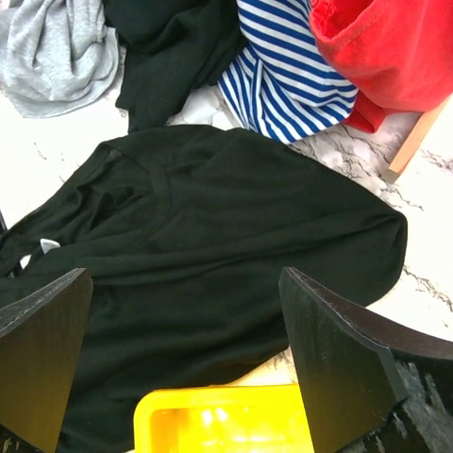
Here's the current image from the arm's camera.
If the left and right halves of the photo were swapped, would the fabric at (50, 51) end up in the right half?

yes

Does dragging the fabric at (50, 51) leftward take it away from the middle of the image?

yes

